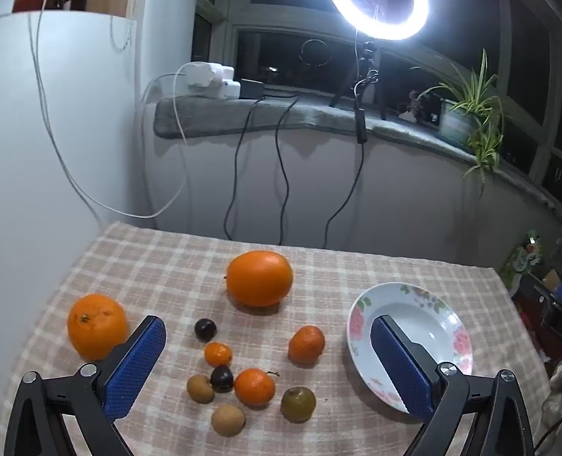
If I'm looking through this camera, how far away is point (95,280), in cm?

26.6 cm

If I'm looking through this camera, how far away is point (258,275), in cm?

25.4 cm

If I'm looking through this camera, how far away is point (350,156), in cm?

47.8 cm

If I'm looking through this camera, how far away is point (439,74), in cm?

87.9 cm

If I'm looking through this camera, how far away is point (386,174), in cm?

49.4 cm

